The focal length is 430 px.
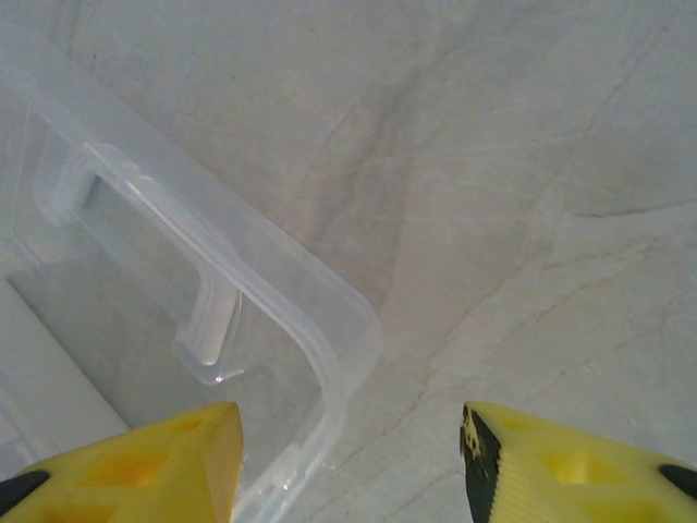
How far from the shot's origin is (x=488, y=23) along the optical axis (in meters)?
0.12

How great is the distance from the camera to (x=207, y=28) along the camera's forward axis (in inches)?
6.70

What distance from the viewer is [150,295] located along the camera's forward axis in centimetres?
21.7

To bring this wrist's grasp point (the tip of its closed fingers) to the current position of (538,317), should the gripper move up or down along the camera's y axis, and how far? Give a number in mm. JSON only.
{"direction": "up", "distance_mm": 19}

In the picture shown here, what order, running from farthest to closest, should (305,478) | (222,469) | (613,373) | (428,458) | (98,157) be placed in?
(98,157)
(305,478)
(428,458)
(613,373)
(222,469)

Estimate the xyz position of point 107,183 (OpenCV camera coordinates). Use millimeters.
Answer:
(-121, -41, 218)

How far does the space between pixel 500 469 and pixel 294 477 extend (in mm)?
142

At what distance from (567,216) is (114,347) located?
0.24 meters

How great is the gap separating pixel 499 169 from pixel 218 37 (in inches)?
4.77

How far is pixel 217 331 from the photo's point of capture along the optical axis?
197mm

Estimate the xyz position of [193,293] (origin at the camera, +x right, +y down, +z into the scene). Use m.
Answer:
(-0.071, 0.014, 0.201)

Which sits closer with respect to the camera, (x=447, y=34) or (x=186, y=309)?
(x=447, y=34)

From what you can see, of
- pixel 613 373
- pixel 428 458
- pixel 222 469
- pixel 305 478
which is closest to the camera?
pixel 222 469

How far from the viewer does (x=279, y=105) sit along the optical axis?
0.16 metres

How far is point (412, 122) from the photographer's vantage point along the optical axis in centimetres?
13.6

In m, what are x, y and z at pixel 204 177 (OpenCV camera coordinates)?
(-0.060, -0.037, 0.185)

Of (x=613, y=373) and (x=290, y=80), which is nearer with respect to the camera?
(x=613, y=373)

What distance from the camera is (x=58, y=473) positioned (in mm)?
63

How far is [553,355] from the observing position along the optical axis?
12.8cm

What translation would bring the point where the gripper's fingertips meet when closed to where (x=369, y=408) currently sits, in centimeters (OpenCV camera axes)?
(0.9, 2.0, 7.1)

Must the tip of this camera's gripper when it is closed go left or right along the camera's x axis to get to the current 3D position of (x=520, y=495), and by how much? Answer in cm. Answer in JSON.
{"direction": "right", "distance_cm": 2.5}

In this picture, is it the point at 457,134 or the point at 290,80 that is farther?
the point at 290,80

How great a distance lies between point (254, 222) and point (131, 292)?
0.10 metres

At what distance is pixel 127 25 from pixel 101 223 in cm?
9.9

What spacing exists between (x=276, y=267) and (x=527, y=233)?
95 mm

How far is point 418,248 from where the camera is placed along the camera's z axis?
143 millimetres

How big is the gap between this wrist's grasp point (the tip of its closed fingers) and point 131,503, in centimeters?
4.7
